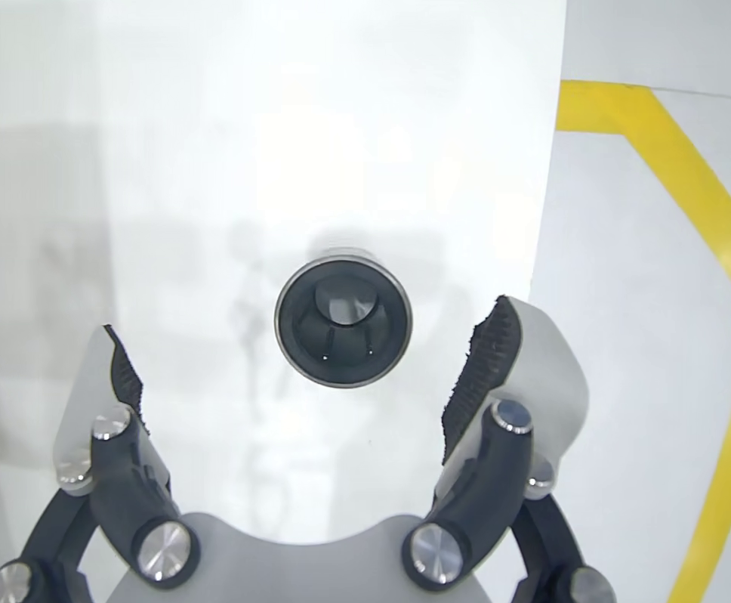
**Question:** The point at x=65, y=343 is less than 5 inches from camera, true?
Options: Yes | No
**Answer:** No

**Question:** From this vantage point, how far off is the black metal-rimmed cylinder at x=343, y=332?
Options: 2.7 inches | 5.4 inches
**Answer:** 5.4 inches

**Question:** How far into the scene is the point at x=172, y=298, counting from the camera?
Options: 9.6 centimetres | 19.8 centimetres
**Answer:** 19.8 centimetres

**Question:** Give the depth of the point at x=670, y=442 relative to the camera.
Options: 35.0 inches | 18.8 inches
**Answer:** 35.0 inches

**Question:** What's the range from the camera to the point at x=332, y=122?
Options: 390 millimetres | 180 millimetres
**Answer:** 180 millimetres

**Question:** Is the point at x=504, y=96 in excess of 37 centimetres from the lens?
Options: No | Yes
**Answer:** No

